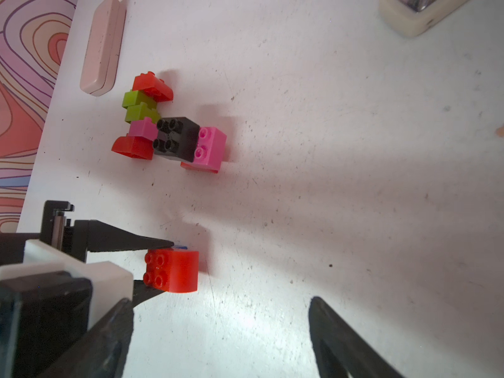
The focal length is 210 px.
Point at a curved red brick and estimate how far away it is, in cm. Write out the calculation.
Location: (174, 271)
Endpoints: (146, 268), (198, 271)
Span in pixels = √((198 - 146)² + (271 - 268)²) = 52 px
Actual span ≈ 5.0 cm
Depth = focal length · actual span / span in pixels = 210 · 5.0 / 52 = 20.2 cm
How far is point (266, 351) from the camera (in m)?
0.168
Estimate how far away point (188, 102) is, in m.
0.269
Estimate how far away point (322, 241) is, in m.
0.159
